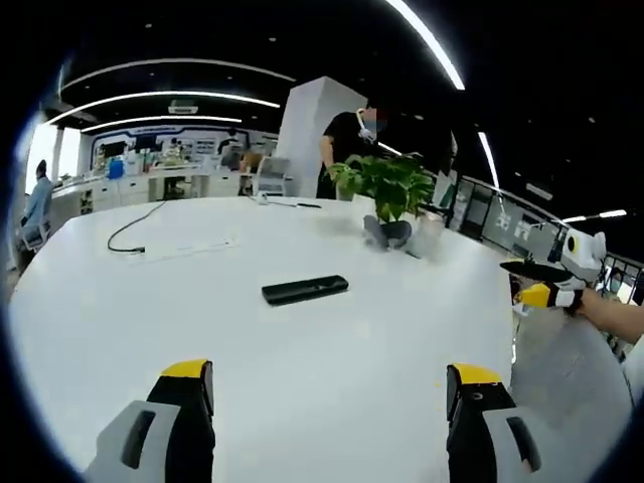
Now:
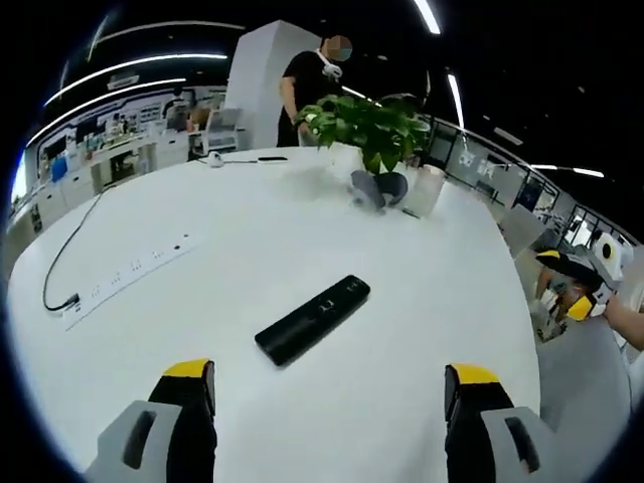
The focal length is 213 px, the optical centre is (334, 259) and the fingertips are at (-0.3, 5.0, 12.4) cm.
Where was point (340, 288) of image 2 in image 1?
[328, 280]
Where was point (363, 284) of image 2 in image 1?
[345, 281]
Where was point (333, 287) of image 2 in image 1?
[323, 278]
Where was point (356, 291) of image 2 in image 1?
[339, 285]
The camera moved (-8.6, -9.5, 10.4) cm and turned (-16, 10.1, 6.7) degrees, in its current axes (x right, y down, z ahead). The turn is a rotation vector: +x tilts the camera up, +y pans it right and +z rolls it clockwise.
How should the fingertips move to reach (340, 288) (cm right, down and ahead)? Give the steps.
Same point in image 1: (328, 280)
Lens distortion: small
With the camera's turn undone = (328, 280) rotated by (16, -10.1, -6.7) degrees = (288, 223)
Disparity in y = 223 - 288 = -65 px
Pixels from centre = 223 - 259 = -36 px
Depth = (focal length * move down - pixels from centre * move ahead) / disparity = (213 * (-9.5) - (-36) * 10.4) / (-65) = (-2023.5 - (-374.4)) / (-65) = -1649.1 / (-65) = 25.4 cm
Right of the camera = (x - centre x) * depth / focal length = (340 - 334) * 25.4 / 213 = 0.7 cm
Down from the camera = (y - centre y) * depth / focal length = (288 - 259) * 25.4 / 213 = 3.5 cm
Offset = (right, down, depth) - fingertips = (0.7, 3.5, 25.4) - (-0.3, 5.0, 12.4) = (1.0, -1.5, 13.0) cm
If I closed now, would that point be between the fingertips? no
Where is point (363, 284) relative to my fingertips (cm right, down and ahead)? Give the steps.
Same point in image 1: (345, 281)
Lens distortion: small
With the camera's turn undone = (345, 281) rotated by (16, -10.1, -6.7) degrees = (306, 222)
Disparity in y = 222 - 284 = -62 px
Pixels from centre = 222 - 259 = -37 px
Depth = (focal length * move down - pixels from centre * move ahead) / disparity = (213 * (-9.5) - (-37) * 10.4) / (-62) = (-2023.5 - (-384.8)) / (-62) = -1638.7 / (-62) = 26.4 cm
Right of the camera = (x - centre x) * depth / focal length = (363 - 334) * 26.4 / 213 = 3.6 cm
Down from the camera = (y - centre y) * depth / focal length = (284 - 259) * 26.4 / 213 = 3.1 cm
Offset = (right, down, depth) - fingertips = (3.6, 3.1, 26.4) - (-0.3, 5.0, 12.4) = (3.9, -1.9, 14.0) cm
If I closed now, would that point be between the fingertips? no
